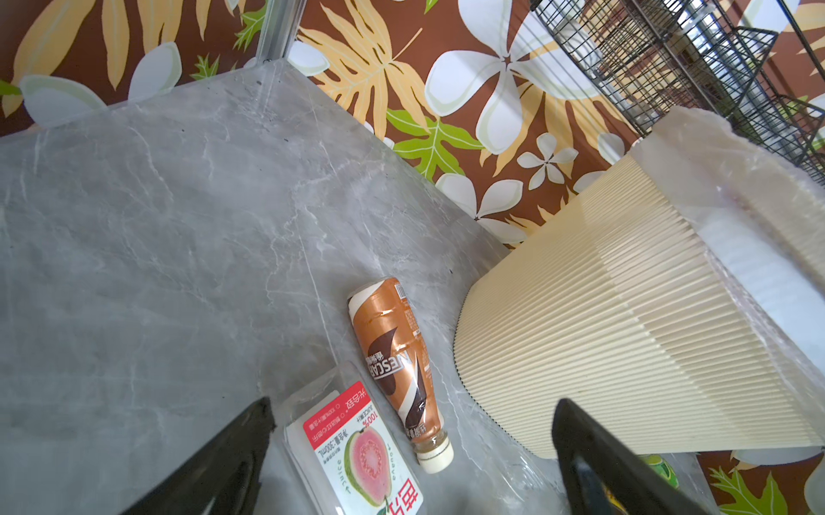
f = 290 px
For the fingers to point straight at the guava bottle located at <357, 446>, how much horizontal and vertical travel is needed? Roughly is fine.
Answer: 37 mm to the left, 113 mm down
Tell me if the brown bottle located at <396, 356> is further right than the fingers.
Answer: no
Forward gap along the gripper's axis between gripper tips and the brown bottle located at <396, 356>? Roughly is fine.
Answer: 127 mm
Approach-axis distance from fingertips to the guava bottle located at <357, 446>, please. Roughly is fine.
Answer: 60 mm
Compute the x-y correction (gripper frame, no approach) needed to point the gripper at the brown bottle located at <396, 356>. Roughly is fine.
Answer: 12 mm to the left, 102 mm down
